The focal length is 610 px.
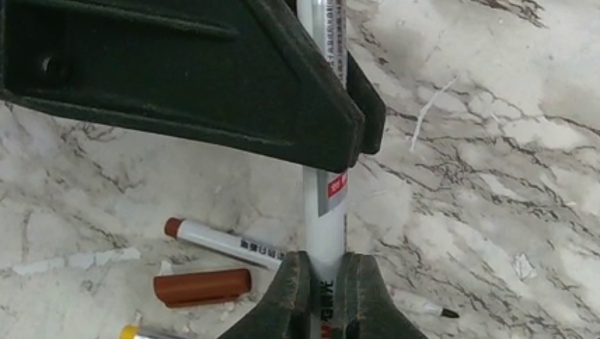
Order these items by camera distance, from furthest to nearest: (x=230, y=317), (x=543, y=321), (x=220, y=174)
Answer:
1. (x=220, y=174)
2. (x=230, y=317)
3. (x=543, y=321)

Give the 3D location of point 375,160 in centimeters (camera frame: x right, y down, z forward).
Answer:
(3.5, -0.4, 27.8)

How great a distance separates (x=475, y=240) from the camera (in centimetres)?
25.9

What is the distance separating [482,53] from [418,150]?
57 mm

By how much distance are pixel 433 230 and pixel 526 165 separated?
51 mm

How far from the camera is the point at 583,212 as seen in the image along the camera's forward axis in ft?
0.829

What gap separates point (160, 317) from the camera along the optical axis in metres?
0.278

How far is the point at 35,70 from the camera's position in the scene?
144mm

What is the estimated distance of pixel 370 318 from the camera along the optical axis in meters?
0.096

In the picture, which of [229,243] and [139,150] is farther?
[139,150]

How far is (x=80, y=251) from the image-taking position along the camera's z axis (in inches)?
11.59

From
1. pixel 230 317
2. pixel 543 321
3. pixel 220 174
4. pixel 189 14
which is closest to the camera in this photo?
pixel 189 14

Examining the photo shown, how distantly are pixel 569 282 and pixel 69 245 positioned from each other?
0.748 feet

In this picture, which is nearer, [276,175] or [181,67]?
[181,67]

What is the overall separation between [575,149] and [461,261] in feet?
0.237

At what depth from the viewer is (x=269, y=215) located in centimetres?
28.1

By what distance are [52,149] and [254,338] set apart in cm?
25.3

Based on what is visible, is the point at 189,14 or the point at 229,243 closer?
the point at 189,14

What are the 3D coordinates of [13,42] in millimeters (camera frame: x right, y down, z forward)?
(-61, -27, 138)

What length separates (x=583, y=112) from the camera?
265 mm

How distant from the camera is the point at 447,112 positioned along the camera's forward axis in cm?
27.8

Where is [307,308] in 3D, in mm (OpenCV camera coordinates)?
(2, 26, 112)

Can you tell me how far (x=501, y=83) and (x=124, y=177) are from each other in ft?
0.605
